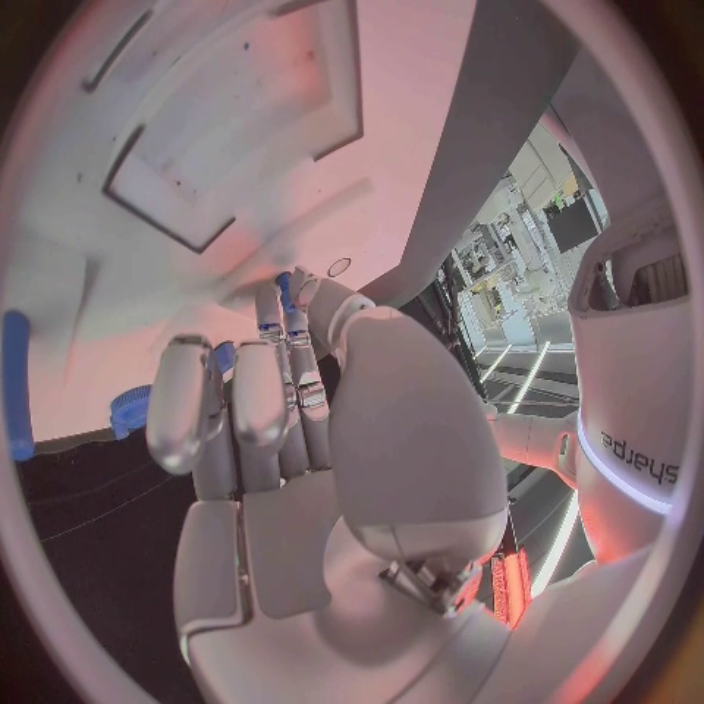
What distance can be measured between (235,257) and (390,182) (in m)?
0.102

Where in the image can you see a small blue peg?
(285, 288)

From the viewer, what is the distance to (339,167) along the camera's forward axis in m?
0.080

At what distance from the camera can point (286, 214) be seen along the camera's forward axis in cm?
8.8

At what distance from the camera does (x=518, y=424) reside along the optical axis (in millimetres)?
329

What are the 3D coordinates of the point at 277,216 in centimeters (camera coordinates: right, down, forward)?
(-3.3, -5.3, 8.5)

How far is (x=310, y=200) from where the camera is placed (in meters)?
0.088

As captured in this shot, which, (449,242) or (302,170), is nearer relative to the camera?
(302,170)

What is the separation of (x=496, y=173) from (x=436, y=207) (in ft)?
0.306

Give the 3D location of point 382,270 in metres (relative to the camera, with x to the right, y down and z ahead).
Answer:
(0.049, -0.085, 0.251)

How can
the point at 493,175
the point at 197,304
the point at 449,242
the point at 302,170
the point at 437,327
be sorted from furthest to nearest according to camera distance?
the point at 437,327
the point at 449,242
the point at 493,175
the point at 197,304
the point at 302,170

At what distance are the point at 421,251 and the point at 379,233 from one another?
142 millimetres

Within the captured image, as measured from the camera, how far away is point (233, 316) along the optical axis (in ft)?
0.458

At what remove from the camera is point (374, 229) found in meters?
0.151

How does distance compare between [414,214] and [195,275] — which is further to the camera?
[414,214]

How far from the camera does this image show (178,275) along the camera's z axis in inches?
3.03

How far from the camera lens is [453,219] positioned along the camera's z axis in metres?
0.218

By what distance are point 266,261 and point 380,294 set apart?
27.7cm
